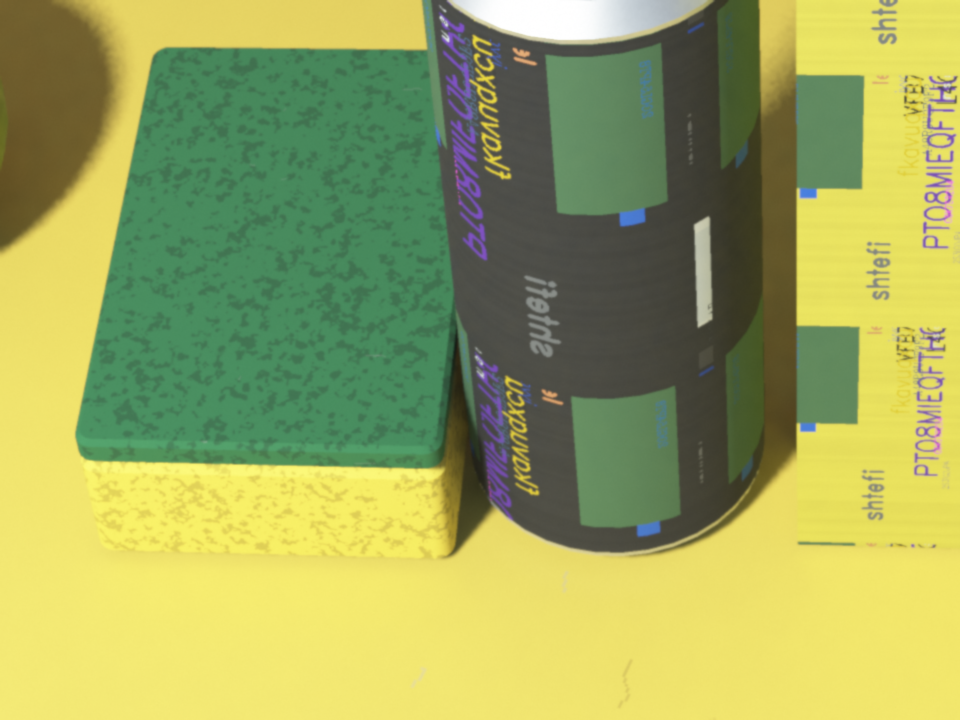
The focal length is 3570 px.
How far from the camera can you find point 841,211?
56.5 cm

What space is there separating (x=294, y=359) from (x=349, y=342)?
10 mm

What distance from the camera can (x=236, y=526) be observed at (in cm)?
63.1

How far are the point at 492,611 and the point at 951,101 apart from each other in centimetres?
13.6

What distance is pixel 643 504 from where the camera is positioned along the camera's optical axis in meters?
0.62

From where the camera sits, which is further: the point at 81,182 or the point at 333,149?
the point at 81,182

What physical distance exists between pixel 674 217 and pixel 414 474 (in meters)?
0.08

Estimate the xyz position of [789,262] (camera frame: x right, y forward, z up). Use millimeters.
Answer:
(59, 676, 18)

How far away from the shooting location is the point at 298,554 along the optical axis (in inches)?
25.01

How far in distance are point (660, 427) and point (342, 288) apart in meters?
0.07

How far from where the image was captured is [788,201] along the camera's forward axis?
68.6 cm

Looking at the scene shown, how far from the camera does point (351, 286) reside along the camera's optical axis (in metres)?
0.64

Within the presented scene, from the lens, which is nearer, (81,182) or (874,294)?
(874,294)

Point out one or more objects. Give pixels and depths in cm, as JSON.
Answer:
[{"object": "sponge", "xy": [279, 314], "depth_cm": 63.3}]

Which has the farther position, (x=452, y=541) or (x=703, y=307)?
(x=452, y=541)

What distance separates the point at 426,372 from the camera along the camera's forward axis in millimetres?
622

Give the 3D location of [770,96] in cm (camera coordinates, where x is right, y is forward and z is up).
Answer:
(5.7, 70.5, 5.2)

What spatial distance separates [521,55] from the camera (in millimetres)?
538
